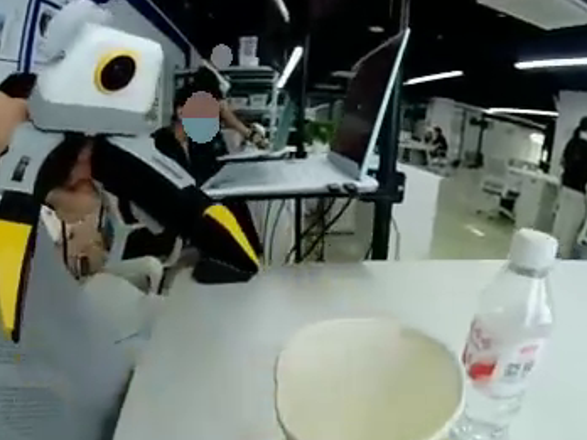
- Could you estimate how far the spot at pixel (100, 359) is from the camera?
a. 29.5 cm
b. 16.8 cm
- a.
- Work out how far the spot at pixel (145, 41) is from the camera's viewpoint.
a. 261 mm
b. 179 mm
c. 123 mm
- b.
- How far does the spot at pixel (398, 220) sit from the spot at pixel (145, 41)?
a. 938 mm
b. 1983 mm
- b.
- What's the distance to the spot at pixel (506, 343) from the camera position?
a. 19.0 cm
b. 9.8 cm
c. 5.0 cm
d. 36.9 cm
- a.
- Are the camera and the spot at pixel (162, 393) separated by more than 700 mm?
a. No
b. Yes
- a.
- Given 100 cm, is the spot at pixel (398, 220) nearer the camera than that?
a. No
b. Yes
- a.
